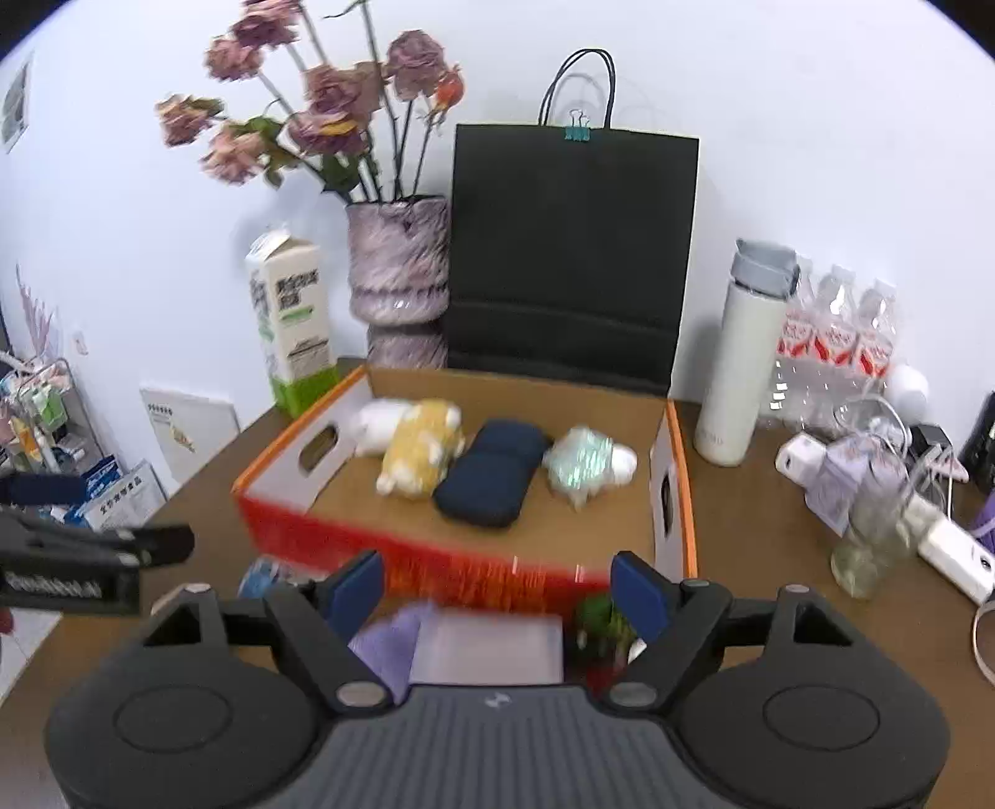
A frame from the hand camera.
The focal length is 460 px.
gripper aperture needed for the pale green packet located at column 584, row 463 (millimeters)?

Approximately 69 mm.

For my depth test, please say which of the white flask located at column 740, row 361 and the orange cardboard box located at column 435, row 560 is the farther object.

The white flask.

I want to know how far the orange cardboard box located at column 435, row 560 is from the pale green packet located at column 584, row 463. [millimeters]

Approximately 162 mm.

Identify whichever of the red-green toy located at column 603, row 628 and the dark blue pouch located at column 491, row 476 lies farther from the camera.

The dark blue pouch.

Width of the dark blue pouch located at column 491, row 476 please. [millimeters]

Approximately 66 mm.

